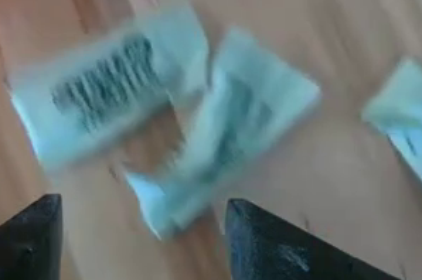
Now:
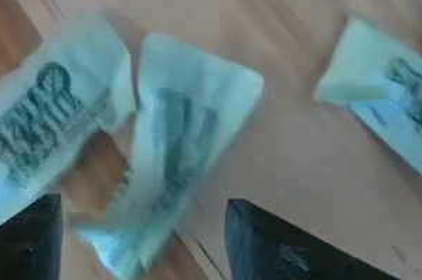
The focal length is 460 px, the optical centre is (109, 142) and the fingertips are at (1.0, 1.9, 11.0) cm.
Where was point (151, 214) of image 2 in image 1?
[195, 182]
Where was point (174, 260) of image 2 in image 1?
[204, 231]
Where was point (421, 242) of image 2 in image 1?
out of view
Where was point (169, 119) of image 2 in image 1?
[231, 104]
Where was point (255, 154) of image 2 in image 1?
[296, 153]
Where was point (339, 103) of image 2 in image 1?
[378, 126]
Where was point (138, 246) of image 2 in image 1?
[176, 210]
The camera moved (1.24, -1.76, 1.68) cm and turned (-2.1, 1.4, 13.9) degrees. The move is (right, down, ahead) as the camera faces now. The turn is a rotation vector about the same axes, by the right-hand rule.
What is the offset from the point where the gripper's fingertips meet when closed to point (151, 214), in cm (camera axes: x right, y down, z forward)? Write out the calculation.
Match in image 1: (195, 182)
Lens distortion: small
Corrected for the turn = (195, 182) rotated by (2.1, -1.4, -13.9) degrees = (188, 145)
Shift in y = 145 − 214 = -69 px
Pixels from centre = 145 − 142 = 3 px
Depth = (focal length × move down − pixels from centre × move ahead) ÷ shift = (460 × (-1.76) − 3 × 1.68) ÷ (-69) = (-809.6 − 5.04) ÷ (-69) = -814.64 ÷ (-69) = 11.8 cm
Right of the camera = (x − centre x) × depth ÷ focal length = (151 − 109) × 11.8 ÷ 460 = 1.1 cm
Down from the camera = (y − centre y) × depth ÷ focal length = (214 − 142) × 11.8 ÷ 460 = 1.8 cm
Offset = (right, down, depth) − fingertips = (1.1, 1.8, 11.8) − (1.0, 1.9, 11.0) = (0.1, -0.1, 0.8) cm
Between the fingers? maybe
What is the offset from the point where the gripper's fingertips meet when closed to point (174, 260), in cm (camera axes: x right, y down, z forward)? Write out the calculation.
Match in image 1: (204, 231)
Lens distortion: small
Corrected for the turn = (204, 231) rotated by (2.1, -1.4, -13.9) degrees = (208, 190)
Shift in y = 190 − 260 = -70 px
Pixels from centre = 190 − 142 = 48 px
Depth = (focal length × move down − pixels from centre × move ahead) ÷ shift = (460 × (-1.76) − 48 × 1.68) ÷ (-70) = (-809.6 − 80.64) ÷ (-70) = -890.24 ÷ (-70) = 12.7 cm
Right of the camera = (x − centre x) × depth ÷ focal length = (174 − 109) × 12.7 ÷ 460 = 1.8 cm
Down from the camera = (y − centre y) × depth ÷ focal length = (260 − 142) × 12.7 ÷ 460 = 3.3 cm
Offset = (right, down, depth) − fingertips = (1.8, 3.3, 12.7) − (1.0, 1.9, 11.0) = (0.8, 1.4, 1.7) cm
Between the fingers? no
